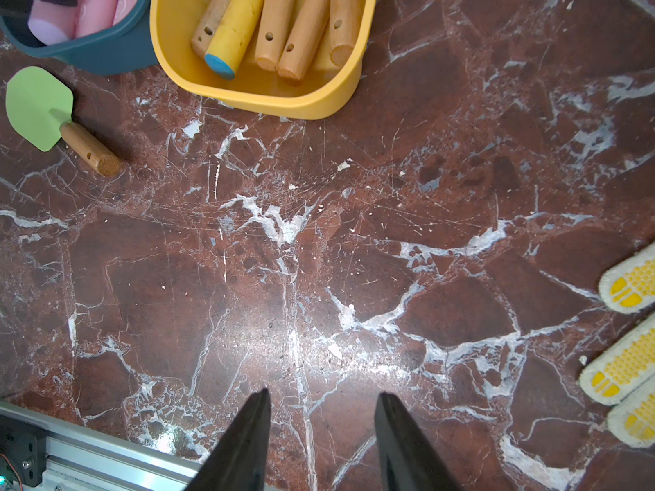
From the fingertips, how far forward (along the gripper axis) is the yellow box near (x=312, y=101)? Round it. around 6 in
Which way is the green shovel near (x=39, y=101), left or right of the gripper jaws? left
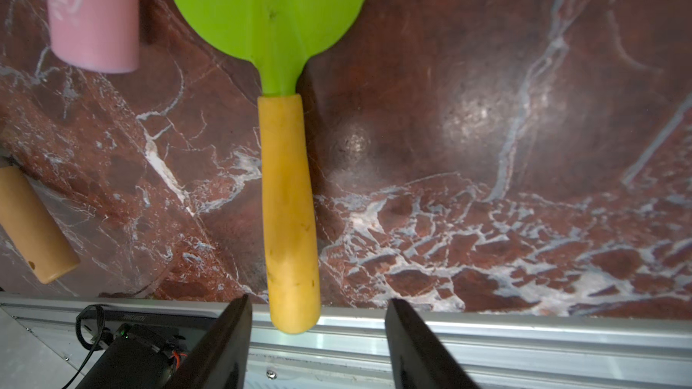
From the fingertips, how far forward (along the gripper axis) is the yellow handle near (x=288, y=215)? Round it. around 1 in
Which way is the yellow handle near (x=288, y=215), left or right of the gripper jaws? left
